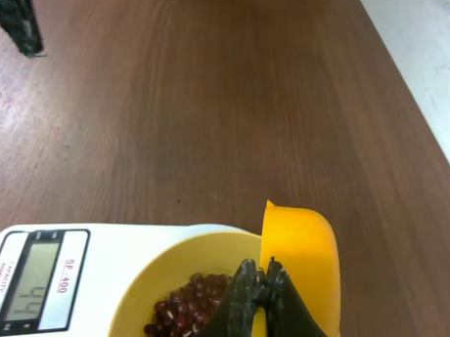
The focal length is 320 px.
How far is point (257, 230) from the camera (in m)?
0.296
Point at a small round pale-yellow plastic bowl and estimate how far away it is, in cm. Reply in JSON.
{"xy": [212, 253], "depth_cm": 20.0}
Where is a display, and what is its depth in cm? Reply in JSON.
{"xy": [25, 306], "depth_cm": 19.7}
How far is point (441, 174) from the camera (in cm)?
42.4
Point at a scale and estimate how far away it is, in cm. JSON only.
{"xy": [60, 270], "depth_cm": 21.3}
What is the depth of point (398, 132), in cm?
45.5
